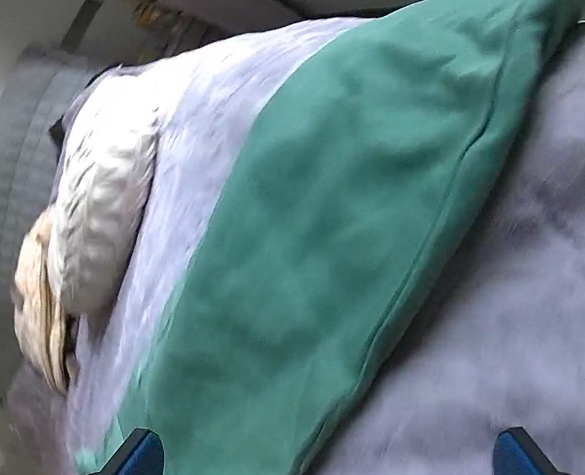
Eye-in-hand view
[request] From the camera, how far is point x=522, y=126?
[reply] 4.6 inches
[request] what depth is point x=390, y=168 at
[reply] 5.7 inches
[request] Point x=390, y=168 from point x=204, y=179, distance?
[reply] 7.2 inches
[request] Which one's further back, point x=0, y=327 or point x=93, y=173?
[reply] point x=0, y=327
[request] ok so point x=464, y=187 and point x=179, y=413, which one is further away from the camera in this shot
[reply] point x=179, y=413
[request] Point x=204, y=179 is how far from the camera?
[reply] 11.6 inches
